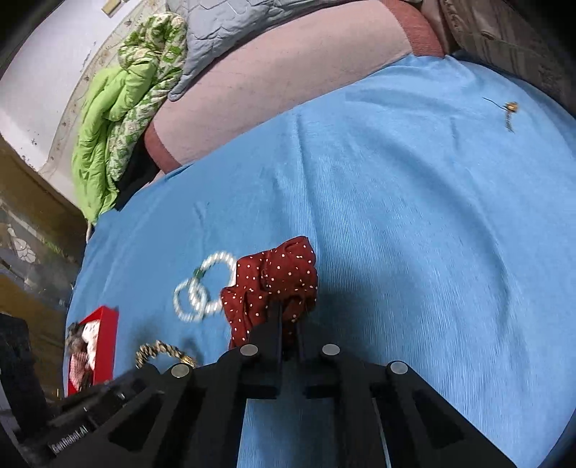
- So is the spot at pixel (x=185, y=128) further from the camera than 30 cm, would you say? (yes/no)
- yes
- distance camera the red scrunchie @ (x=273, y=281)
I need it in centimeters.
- 12.0 cm
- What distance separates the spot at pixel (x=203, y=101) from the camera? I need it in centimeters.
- 39.0 cm
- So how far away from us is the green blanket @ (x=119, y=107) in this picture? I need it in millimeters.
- 391 mm
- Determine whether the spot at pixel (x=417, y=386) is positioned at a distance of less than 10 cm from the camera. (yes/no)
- yes
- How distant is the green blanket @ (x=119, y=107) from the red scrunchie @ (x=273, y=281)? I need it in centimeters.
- 66.8 cm
